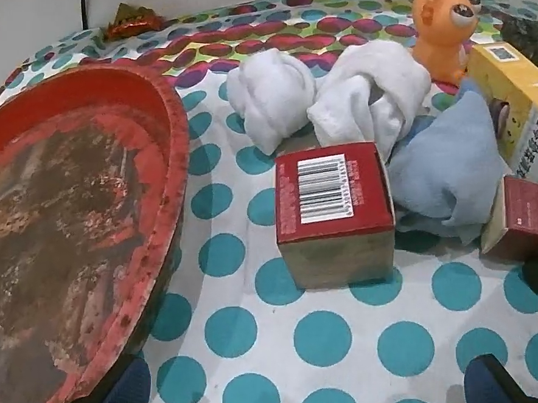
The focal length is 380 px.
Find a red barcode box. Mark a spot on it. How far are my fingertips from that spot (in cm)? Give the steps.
Where the fingertips would meet: pixel (306, 346), depth ≈ 13.1 cm
Red barcode box: pixel (333, 205), depth ≈ 13.9 cm
Forward = object depth - fingertip depth = 13.9 - 13.1 = 0.8 cm
Right of the fingertips ≈ 1.0 cm
Down from the fingertips ≈ -5.1 cm
Total distance = sqrt(forward^2 + right^2 + down^2) = sqrt(0.8^2 + 1.0^2 + (-5.1)^2) = 5.3 cm
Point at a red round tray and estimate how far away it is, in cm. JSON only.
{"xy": [29, 251], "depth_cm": 20.1}
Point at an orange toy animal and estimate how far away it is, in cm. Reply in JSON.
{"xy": [445, 16], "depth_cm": 19.1}
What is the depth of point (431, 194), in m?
0.14
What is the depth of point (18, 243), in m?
0.21
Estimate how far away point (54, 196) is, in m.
0.22
